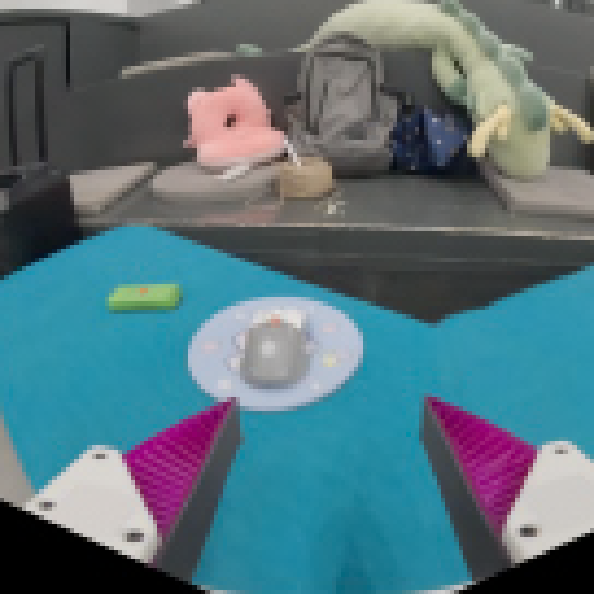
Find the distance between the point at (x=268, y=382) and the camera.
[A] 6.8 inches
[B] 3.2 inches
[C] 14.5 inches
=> C
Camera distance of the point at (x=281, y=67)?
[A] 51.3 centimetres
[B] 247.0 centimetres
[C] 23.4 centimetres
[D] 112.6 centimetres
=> D
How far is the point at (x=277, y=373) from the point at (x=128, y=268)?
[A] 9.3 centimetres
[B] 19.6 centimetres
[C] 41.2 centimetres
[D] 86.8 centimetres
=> C
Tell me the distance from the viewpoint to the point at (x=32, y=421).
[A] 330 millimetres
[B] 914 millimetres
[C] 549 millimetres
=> A
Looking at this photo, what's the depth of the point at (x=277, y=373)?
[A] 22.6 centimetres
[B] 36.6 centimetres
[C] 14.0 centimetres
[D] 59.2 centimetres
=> B
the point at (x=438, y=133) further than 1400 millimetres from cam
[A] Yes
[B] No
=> B
